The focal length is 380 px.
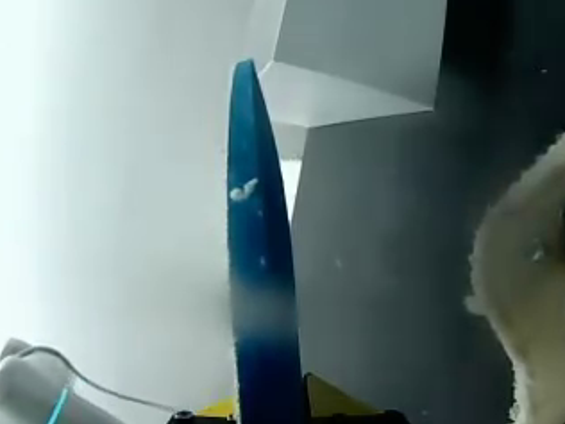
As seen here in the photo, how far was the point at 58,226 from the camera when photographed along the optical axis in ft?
4.134

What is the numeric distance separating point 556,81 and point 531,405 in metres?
0.176

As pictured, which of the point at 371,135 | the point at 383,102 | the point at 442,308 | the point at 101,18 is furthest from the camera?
the point at 101,18

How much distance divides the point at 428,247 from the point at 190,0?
55.33 inches

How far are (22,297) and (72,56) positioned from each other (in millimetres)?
970

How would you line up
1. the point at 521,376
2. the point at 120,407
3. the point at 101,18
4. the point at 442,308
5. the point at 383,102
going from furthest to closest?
the point at 120,407
the point at 101,18
the point at 383,102
the point at 442,308
the point at 521,376

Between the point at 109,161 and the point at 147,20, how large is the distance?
1.847 feet

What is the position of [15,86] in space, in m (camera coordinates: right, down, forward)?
(-1.042, -0.514, 1.151)

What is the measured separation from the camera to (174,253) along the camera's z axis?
1.393 m

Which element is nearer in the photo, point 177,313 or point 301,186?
point 301,186

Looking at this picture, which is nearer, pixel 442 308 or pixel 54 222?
pixel 442 308

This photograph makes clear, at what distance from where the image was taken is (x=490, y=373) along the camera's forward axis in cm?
18.8

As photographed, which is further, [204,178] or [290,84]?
[204,178]

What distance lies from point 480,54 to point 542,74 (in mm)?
70

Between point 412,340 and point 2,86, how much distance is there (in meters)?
1.609

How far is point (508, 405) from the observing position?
165mm

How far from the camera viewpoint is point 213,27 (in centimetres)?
132.7

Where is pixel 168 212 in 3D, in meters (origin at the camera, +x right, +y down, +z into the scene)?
(-0.423, -0.004, 1.369)

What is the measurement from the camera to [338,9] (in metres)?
0.267

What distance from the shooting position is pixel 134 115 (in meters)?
1.294

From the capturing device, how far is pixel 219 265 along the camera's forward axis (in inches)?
57.42

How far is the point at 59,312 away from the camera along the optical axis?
128.5cm

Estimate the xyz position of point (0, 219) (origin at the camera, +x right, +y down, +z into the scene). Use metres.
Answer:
(-1.112, 0.001, 1.192)
